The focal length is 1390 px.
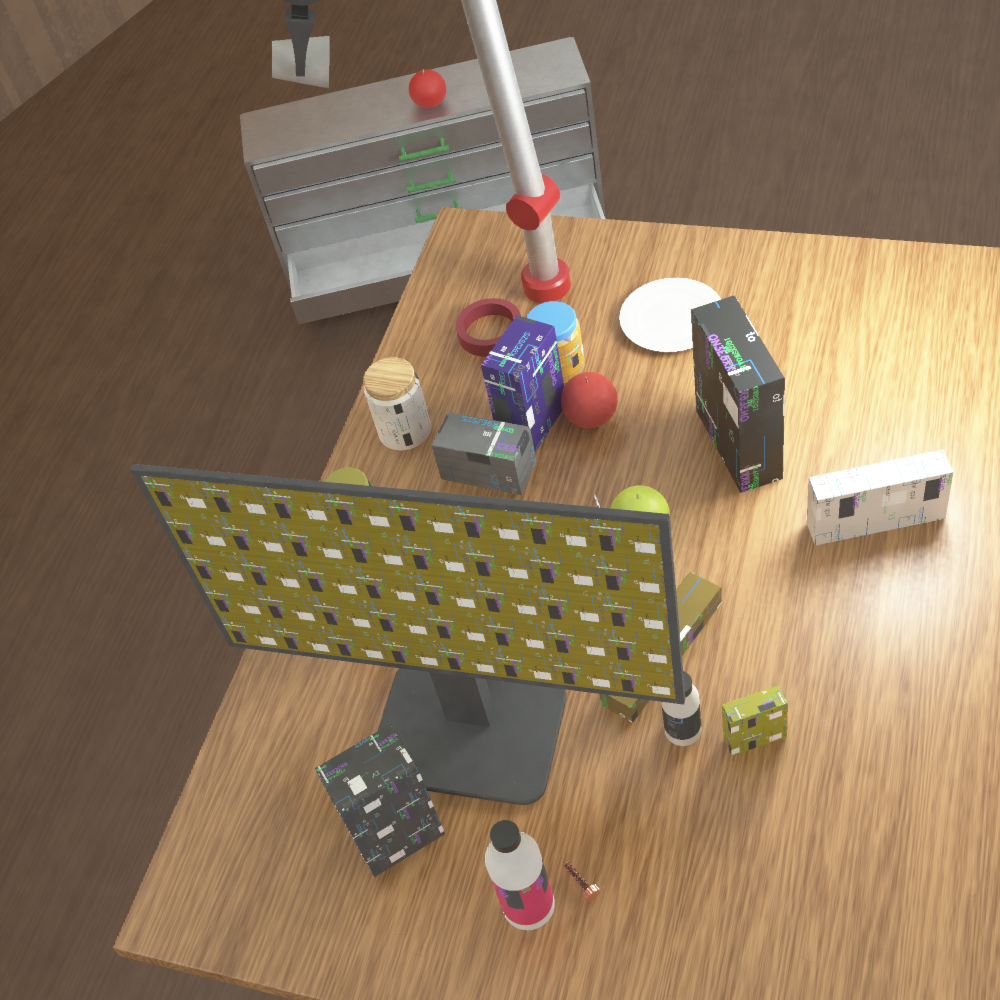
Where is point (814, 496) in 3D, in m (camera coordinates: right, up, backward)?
(0.389, 0.004, -1.718)

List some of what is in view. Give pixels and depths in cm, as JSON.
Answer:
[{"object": "cup", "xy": [312, 62], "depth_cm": 201.9}]

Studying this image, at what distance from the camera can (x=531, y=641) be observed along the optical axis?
1474 mm

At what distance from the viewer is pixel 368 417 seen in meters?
2.04

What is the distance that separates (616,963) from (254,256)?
2.17 metres

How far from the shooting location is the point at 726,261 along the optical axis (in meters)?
2.12

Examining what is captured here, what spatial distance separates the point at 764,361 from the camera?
171.9 cm

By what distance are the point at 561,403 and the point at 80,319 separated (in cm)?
166.6

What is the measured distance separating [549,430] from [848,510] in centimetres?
44.7

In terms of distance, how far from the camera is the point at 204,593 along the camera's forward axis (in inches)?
61.21

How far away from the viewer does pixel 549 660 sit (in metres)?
1.50

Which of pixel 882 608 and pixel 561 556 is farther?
pixel 882 608

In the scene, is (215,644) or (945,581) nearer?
(945,581)

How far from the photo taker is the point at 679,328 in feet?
6.71

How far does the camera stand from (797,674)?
1.67 metres

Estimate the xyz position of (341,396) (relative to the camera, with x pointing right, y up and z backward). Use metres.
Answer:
(-0.333, 0.218, -2.925)

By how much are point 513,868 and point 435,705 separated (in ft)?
1.08

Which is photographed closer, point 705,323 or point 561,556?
point 561,556
